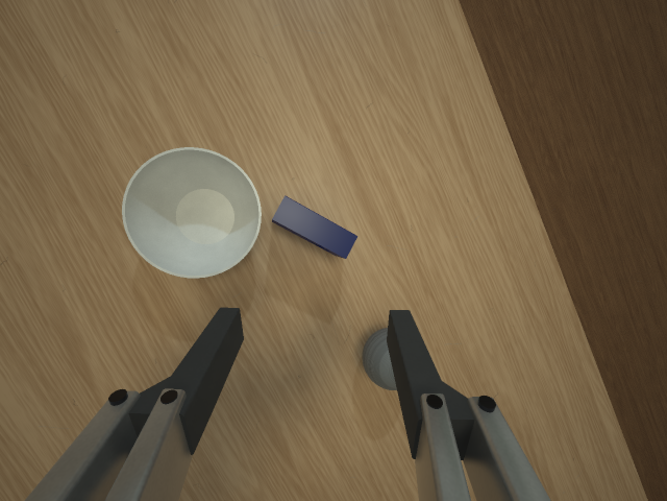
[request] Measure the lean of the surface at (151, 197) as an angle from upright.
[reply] roughly 33°
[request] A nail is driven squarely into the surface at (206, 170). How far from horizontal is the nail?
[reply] roughly 34°
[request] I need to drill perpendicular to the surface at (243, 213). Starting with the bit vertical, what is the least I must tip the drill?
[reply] roughly 53°
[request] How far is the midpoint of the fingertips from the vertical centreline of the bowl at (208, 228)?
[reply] roughly 3.9 in
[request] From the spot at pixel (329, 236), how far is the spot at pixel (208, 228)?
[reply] roughly 4.5 in
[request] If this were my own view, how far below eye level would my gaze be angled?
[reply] roughly 78°
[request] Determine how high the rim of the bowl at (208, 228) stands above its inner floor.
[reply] roughly 1.6 in
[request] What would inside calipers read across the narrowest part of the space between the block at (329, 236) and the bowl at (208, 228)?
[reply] roughly 0.3 in
